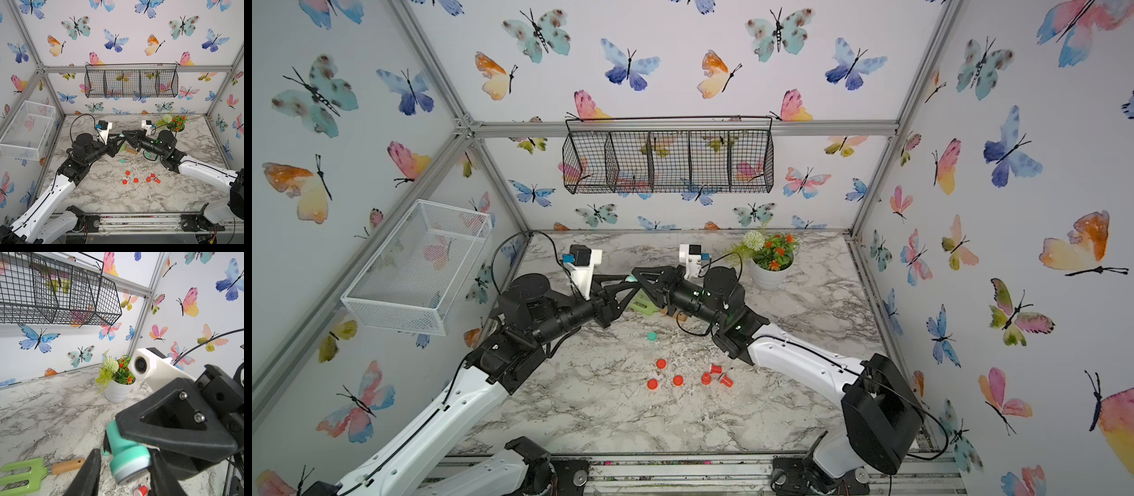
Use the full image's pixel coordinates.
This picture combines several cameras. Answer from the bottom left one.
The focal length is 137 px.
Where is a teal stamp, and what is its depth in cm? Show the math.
Pixel: (122, 448)
Opposite edges: (111, 453), (147, 449)
Apparent span = sqrt((147 - 111)^2 + (453 - 449)^2) = 36 px
True span: about 2.2 cm
Distance = focal length * true span / apparent span = 137 * 2.2 / 36 = 8.4 cm
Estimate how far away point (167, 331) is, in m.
0.769
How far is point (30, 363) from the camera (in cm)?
52.6
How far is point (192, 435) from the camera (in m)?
0.088
